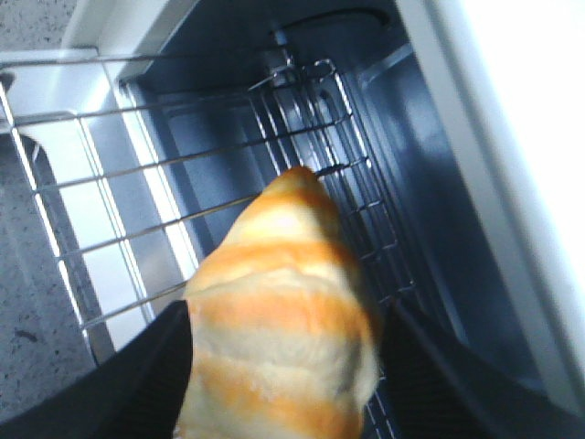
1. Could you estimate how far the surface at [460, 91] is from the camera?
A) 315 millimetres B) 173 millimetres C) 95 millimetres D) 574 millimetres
C
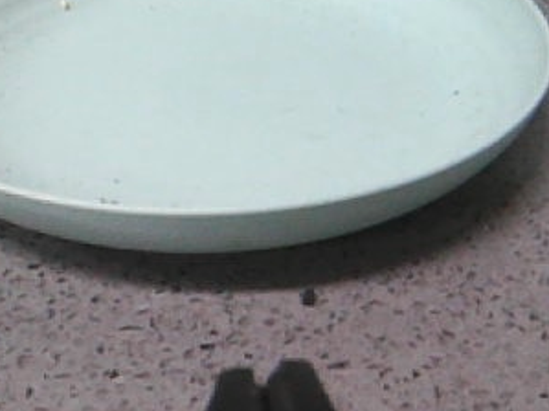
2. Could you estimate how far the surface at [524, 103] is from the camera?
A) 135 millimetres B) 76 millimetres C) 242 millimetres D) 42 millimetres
C
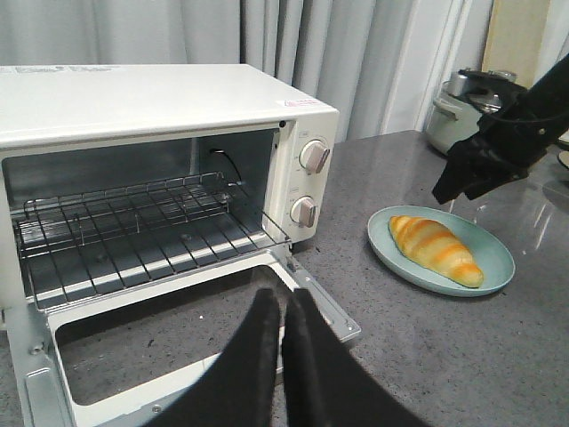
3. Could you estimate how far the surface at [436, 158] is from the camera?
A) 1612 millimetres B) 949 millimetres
B
